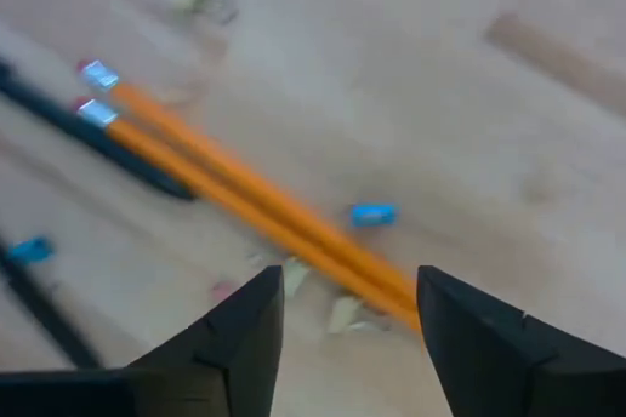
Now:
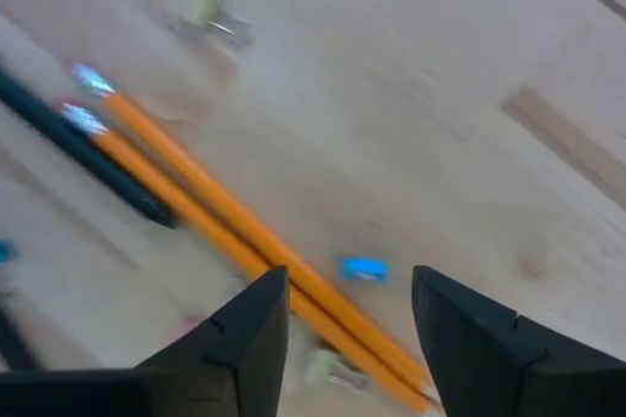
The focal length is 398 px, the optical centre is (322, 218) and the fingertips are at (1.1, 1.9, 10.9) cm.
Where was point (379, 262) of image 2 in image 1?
[389, 207]
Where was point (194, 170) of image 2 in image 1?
[203, 146]
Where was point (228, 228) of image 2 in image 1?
[243, 197]
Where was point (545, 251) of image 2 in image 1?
[547, 176]
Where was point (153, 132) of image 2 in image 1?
[160, 116]
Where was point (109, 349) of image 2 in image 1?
[147, 324]
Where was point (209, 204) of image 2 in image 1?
[222, 177]
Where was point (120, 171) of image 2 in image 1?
[137, 157]
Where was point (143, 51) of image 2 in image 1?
[140, 42]
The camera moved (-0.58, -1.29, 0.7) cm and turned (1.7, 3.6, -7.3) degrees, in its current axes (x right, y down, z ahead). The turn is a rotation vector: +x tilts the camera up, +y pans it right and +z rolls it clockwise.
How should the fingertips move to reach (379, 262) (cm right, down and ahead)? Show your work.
In image 1: (389, 207)
Lens distortion: small
Without the rotation = (389, 207) rotated by (-1.7, -3.6, 7.3) degrees = (364, 226)
Parallax in y = 226 − 262 = -36 px
Pixels from centre = 226 − 218 = 8 px
Depth = (focal length × move down − pixels from centre × move ahead) ÷ parallax = (398 × (-1.29) − 8 × 0.7) ÷ (-36) = (-513.42 − 5.6) ÷ (-36) = -519.02 ÷ (-36) = 14.4 cm
Right of the camera = (x − centre x) × depth ÷ focal length = (379 − 322) × 14.4 ÷ 398 = 2.1 cm
Down from the camera = (y − centre y) × depth ÷ focal length = (262 − 218) × 14.4 ÷ 398 = 1.6 cm
Offset = (right, down, depth) − fingertips = (2.1, 1.6, 14.4) − (1.1, 1.9, 10.9) = (1.0, -0.3, 3.5) cm
Would closing now pinch that exact spot? no
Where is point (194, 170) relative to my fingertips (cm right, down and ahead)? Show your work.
In image 1: (203, 146)
Lens distortion: small
Without the rotation = (203, 146) rotated by (-1.7, -3.6, 7.3) degrees = (186, 140)
Parallax in y = 140 − 170 = -30 px
Pixels from centre = 140 − 218 = -78 px
Depth = (focal length × move down − pixels from centre × move ahead) ÷ parallax = (398 × (-1.29) − (-78) × 0.7) ÷ (-30) = (-513.42 − (-54.6)) ÷ (-30) = -458.82 ÷ (-30) = 15.3 cm
Right of the camera = (x − centre x) × depth ÷ focal length = (194 − 322) × 15.3 ÷ 398 = -4.9 cm
Down from the camera = (y − centre y) × depth ÷ focal length = (170 − 218) × 15.3 ÷ 398 = -1.8 cm
Offset = (right, down, depth) − fingertips = (-4.9, -1.8, 15.3) − (1.1, 1.9, 10.9) = (-6.0, -3.7, 4.4) cm
Would closing now pinch that exact spot? no
